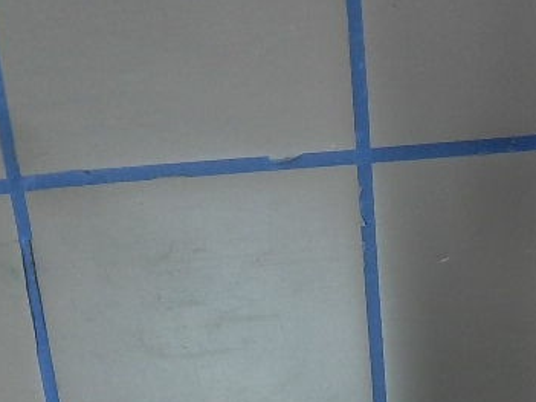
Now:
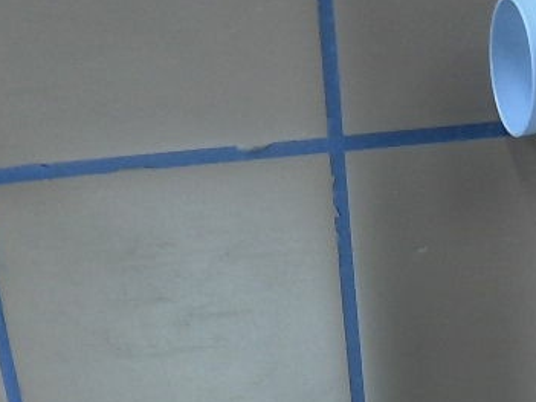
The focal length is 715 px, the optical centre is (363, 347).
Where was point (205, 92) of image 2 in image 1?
[241, 106]
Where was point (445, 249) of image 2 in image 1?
[466, 259]
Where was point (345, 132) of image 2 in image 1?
[372, 144]
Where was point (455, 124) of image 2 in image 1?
[479, 139]
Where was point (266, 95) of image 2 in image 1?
[298, 110]
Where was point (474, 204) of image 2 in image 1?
[495, 216]
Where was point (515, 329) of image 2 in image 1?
[534, 338]
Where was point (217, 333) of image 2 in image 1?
[246, 336]
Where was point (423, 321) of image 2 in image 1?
[445, 329]
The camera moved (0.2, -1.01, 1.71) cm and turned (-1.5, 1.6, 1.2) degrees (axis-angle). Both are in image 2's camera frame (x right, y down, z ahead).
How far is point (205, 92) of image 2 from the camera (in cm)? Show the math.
Same point in image 1: (241, 106)
Lens distortion: small
Corrected for the turn = (241, 106) rotated by (1.5, -1.6, -1.2) degrees = (214, 86)
Shift in x = 214 - 205 = 9 px, too small to triangulate
Depth ≈ 44.7 cm
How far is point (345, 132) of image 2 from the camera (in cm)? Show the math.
Same point in image 1: (372, 144)
Lens distortion: small
Corrected for the turn = (372, 144) rotated by (1.5, -1.6, -1.2) degrees = (348, 124)
Shift in y = 124 - 132 = -8 px, too small to triangulate
Depth ≈ 45.5 cm
